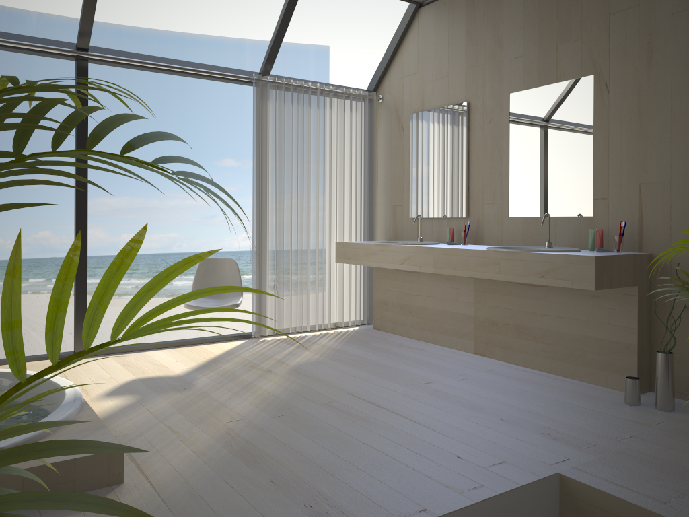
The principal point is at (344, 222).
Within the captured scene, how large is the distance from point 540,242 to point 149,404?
2.60 m

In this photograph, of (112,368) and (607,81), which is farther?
(112,368)

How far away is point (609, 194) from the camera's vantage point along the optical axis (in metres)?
3.54

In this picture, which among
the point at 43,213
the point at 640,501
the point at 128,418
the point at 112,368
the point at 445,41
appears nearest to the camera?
the point at 640,501

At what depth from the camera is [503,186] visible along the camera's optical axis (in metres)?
4.20

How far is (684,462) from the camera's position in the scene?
235cm

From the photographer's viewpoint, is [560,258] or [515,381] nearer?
[560,258]

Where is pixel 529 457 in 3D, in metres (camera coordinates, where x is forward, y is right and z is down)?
(2.39, 0.74, 0.94)

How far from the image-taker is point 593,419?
286 cm

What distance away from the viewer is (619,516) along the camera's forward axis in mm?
2046

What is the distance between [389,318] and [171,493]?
3.15 m

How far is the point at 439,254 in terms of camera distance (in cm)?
398

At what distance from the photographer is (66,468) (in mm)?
2034

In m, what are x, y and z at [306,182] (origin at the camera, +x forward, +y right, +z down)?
(4.97, -0.32, -0.34)

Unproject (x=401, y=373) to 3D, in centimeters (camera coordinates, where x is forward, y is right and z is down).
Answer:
(371, 35, 94)

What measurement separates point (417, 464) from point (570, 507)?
58cm

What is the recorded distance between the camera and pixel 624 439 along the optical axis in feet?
8.52

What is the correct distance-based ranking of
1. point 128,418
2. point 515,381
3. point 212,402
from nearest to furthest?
point 128,418 → point 212,402 → point 515,381

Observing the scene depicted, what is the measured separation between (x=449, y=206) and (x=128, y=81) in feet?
37.9

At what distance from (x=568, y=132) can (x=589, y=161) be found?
25 centimetres

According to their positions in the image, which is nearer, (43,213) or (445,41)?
(445,41)

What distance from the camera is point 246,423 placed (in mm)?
2784

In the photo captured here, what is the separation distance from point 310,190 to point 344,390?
209 centimetres
